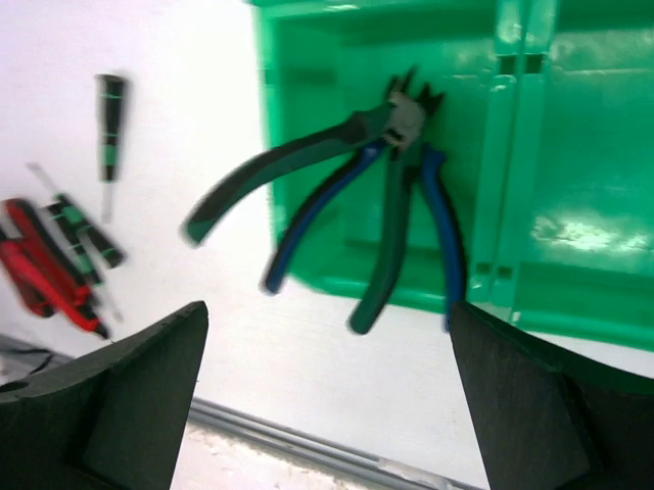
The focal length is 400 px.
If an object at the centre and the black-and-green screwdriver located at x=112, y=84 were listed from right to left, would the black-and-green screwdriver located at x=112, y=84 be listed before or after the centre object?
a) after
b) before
a) after
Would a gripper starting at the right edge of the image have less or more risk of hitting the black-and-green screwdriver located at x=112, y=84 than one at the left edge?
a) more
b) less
b) less
